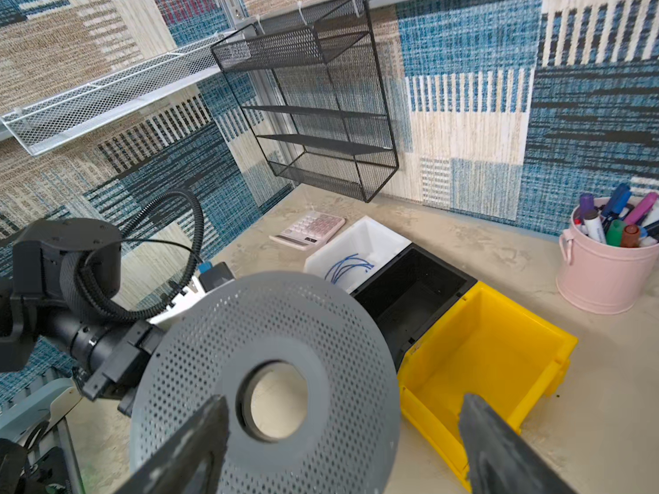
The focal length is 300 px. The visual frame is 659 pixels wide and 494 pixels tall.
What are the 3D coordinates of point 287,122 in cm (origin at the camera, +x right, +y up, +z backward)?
(-11.4, 32.5, -84.3)

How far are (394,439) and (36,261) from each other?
31.6 cm

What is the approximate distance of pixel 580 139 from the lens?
1.381ft

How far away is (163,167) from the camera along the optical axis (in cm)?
71.8

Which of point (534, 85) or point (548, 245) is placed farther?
point (548, 245)

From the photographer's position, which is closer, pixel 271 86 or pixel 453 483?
pixel 453 483

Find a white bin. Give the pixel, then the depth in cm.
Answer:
(366, 240), 57.4 cm

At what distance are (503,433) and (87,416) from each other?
70.1cm

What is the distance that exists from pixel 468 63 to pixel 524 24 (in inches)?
3.44

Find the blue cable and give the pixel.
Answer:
(349, 266)

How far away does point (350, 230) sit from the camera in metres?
0.557

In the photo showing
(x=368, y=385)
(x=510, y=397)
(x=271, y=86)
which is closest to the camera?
(x=368, y=385)

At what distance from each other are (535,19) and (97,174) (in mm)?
803

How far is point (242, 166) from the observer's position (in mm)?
854

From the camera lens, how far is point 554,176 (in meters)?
0.473

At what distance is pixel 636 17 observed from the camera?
0.319m

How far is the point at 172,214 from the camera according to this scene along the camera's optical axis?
0.757 meters

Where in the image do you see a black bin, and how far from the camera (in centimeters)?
[411, 296], 50.1 centimeters

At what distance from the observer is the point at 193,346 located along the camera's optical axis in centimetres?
24.2

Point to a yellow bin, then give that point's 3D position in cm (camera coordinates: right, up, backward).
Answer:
(485, 351), at (21.6, -13.5, -40.1)

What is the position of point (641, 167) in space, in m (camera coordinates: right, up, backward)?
(0.434, 0.103, -0.391)
